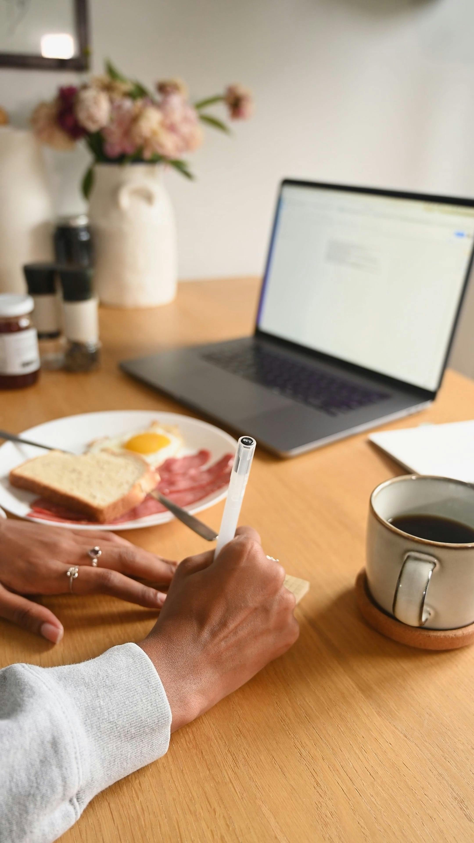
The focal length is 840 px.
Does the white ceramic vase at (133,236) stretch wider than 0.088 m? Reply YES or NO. YES.
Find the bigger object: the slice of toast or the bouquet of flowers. The bouquet of flowers.
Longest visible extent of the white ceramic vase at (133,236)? Approximately 0.203 m.
